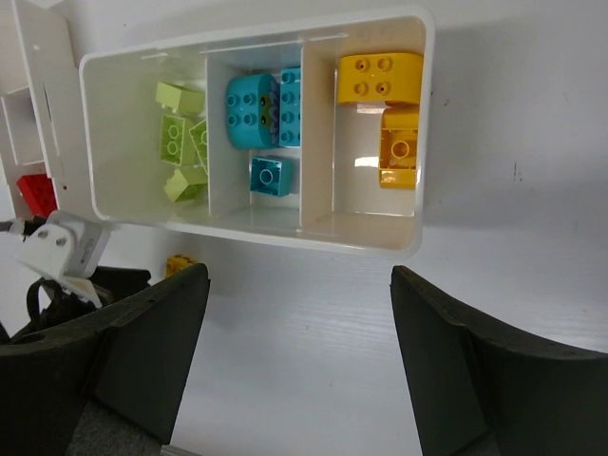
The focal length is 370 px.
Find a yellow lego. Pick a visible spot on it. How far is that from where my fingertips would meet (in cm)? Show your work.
Where the fingertips would meet: at (297, 273), depth ≈ 14.9 cm
Yellow lego: at (370, 78), depth ≈ 26.1 cm
Ahead = object depth - fingertip depth = 26.1 - 14.9 = 11.2 cm
Right of the fingertips ≈ 4.7 cm
Down from the fingertips ≈ -12.2 cm
Total distance = √(ahead² + right² + down²) = √(11.2² + 4.7² + (-12.2)²) = 17.2 cm
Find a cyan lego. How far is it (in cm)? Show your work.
Pixel: (252, 95)
Edge pixels: (252, 75), (252, 148)
Apparent size = 148 - 75 = 73 px
Real size ≈ 5.9 cm
Distance = focal length · real size / apparent size = 370 · 5.9 / 73 = 29.9 cm
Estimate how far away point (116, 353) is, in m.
0.082
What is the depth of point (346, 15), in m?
0.213
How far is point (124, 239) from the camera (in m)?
0.468
